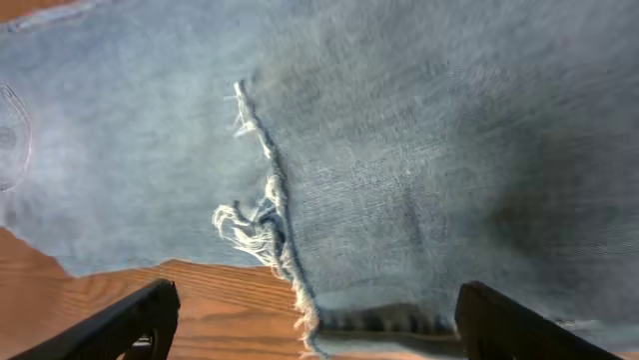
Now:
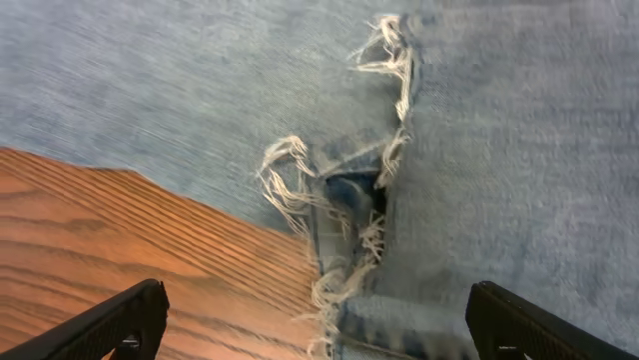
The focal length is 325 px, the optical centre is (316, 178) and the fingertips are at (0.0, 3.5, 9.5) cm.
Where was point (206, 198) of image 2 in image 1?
[215, 260]
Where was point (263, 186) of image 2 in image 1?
[231, 241]
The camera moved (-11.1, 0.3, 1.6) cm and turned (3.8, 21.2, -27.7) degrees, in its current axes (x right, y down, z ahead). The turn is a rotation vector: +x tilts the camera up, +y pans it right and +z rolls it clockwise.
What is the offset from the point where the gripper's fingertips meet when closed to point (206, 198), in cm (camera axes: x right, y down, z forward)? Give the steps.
Match in image 1: (215, 260)
Lens distortion: small
With the camera's turn undone = (215, 260) rotated by (-3.8, -21.2, 27.7) degrees = (16, 200)
Disparity in x = 16 - 206 = -190 px
Pixels from centre = 16 - 316 = -300 px
Depth = (focal length × move right - pixels from centre × move ahead) / disparity = (325 × (-11.1) - (-300) × 1.6) / (-190) = (-3607.5 - (-480)) / (-190) = -3127.5 / (-190) = 16.5 cm
Right of the camera = (x - centre x) × depth / focal length = (206 - 316) × 16.5 / 325 = -5.6 cm
Down from the camera = (y - centre y) × depth / focal length = (198 - 178) × 16.5 / 325 = 1.0 cm
From the fingertips = (right, down, depth) - fingertips = (-5.6, 1.0, 16.5) - (0.0, 3.5, 9.5) = (-5.6, -2.5, 7.0) cm
Between the fingers? no
